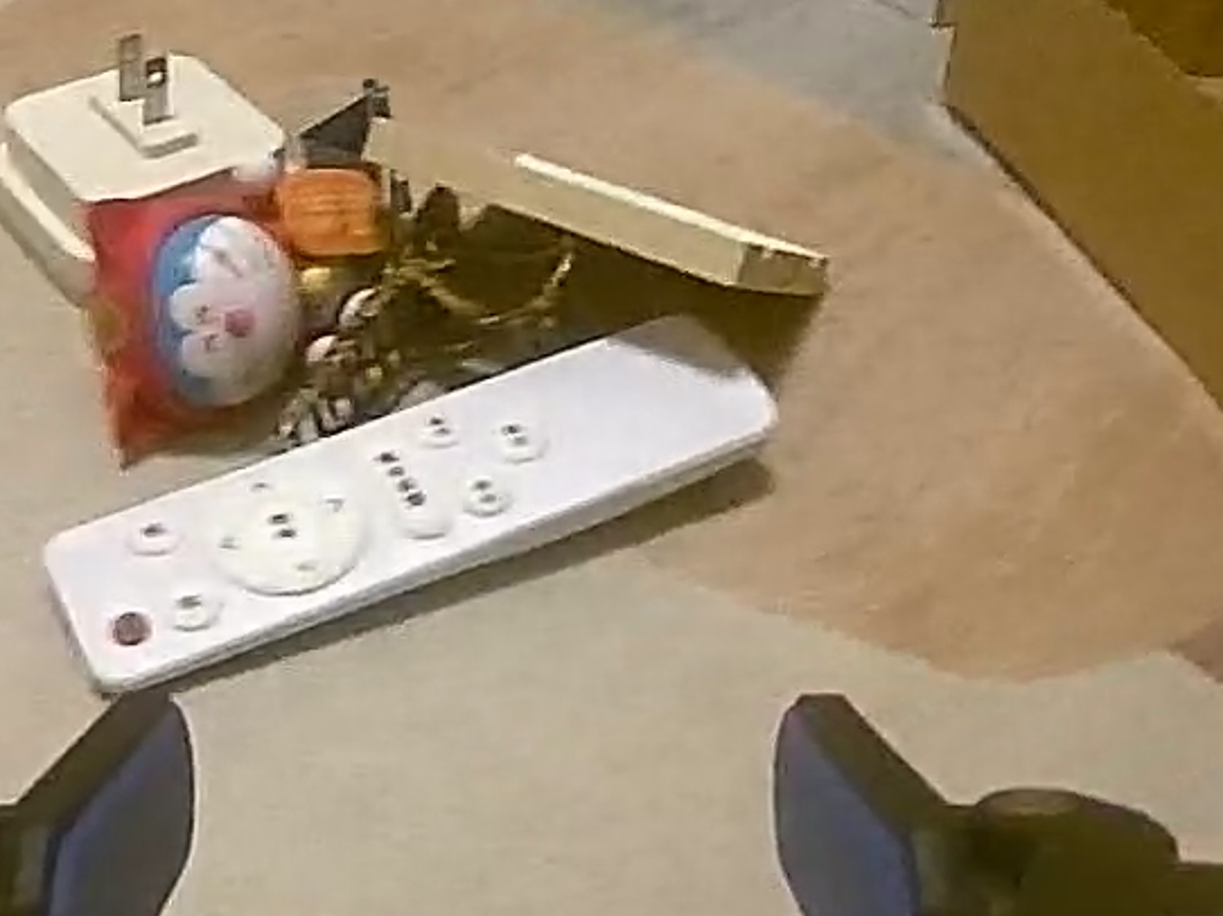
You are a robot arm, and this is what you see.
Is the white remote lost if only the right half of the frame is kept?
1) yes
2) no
1
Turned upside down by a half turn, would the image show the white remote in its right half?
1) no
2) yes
2
